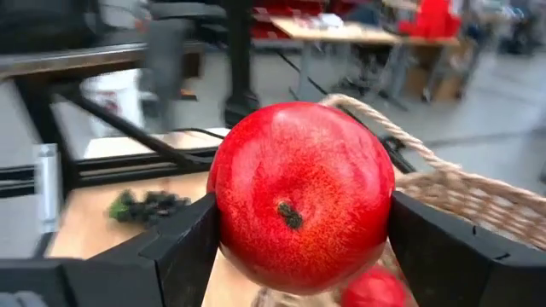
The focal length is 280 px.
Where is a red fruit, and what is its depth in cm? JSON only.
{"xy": [302, 175], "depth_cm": 8.8}
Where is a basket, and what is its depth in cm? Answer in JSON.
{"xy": [501, 207], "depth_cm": 30.1}
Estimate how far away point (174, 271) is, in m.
0.07
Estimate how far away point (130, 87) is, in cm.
199.0
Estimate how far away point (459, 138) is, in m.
2.50
